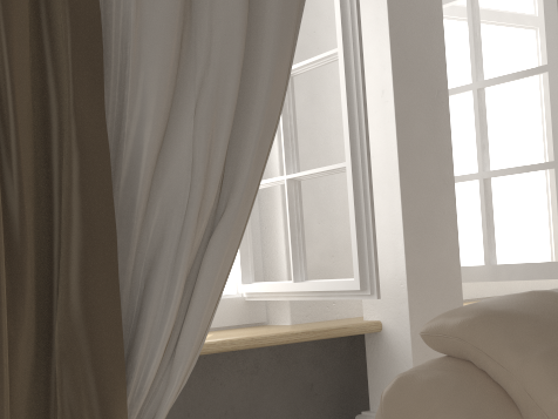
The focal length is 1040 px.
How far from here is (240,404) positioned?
2.86 m

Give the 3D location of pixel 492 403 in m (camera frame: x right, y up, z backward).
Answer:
(0.34, -0.30, -1.60)

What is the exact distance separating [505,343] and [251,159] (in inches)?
27.7

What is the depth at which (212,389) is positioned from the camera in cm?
282

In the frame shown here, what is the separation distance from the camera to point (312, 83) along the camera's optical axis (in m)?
3.08

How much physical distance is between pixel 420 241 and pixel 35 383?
126cm

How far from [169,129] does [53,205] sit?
290mm

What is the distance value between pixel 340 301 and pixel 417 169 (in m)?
0.51

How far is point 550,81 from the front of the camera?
2.87 metres

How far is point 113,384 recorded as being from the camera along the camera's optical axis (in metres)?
1.82

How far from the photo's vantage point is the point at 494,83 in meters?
3.05

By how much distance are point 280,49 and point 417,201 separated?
802 millimetres

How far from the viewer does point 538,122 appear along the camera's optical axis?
3.81m

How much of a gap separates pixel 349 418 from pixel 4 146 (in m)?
1.61

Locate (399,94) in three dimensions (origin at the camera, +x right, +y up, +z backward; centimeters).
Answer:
(32, 31, -279)

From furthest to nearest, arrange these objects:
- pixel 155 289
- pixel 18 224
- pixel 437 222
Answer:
pixel 437 222 → pixel 155 289 → pixel 18 224

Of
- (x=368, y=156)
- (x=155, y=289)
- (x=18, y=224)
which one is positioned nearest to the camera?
(x=18, y=224)

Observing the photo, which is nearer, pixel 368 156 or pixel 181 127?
pixel 181 127

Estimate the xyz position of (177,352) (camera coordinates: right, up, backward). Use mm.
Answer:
(-189, -269, -1971)

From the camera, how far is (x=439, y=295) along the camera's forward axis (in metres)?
2.81

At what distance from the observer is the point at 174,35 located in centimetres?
200

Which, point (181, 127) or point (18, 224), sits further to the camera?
point (181, 127)

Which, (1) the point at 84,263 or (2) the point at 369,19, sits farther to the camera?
(2) the point at 369,19
